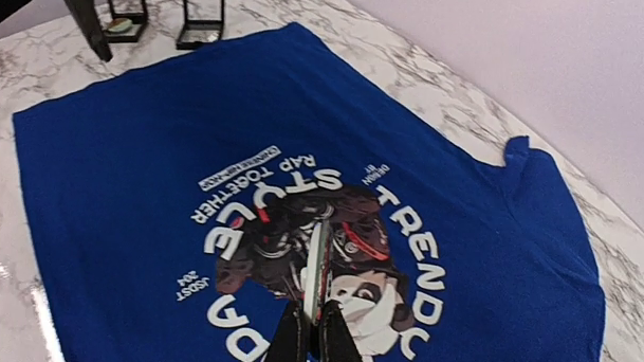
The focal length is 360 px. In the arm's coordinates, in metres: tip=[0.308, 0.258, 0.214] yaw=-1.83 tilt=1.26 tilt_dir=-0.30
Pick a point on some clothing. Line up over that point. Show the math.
Clothing: pixel (172, 218)
Going straight down, the gripper lands at: (311, 315)
Gap right in the image ≈ -0.104 m
Gap up in the image ≈ 0.144 m
Image right, in the arm's axes = (cos(yaw), sin(yaw)) = (cos(-1.83), sin(-1.83)) = (-0.256, -0.967)
Image up, in the arm's axes = (-sin(yaw), cos(yaw)) = (0.967, -0.256)
Move = gap right · image right + gap up · image up = -0.104 · (-0.256, -0.967) + 0.144 · (0.967, -0.256) = (0.166, 0.064) m
Goal = tip + move = (0.308, 0.258) + (0.166, 0.064) = (0.474, 0.322) m
Length of the move = √(0.166² + 0.064²) = 0.178 m
Lined up to begin with (within 0.02 m)? 0.178 ≥ 0.02, so no
